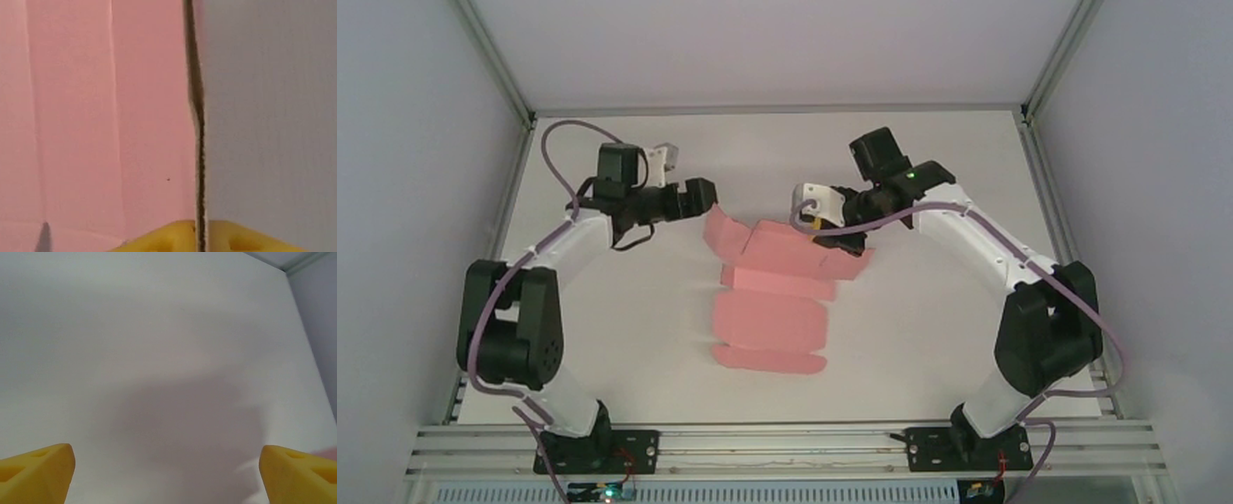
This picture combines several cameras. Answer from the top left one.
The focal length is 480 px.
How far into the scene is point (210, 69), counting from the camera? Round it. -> Roughly 0.26 m.
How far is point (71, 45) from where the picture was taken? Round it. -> Depth: 0.24 m.
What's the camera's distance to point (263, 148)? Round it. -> Maybe 0.25 m.
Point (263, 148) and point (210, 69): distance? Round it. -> Looks like 0.05 m.
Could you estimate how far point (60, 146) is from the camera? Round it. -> 0.24 m or so.
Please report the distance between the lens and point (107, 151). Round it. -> Roughly 0.24 m from the viewpoint.
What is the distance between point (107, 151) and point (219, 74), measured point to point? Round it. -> Straight line: 0.07 m.
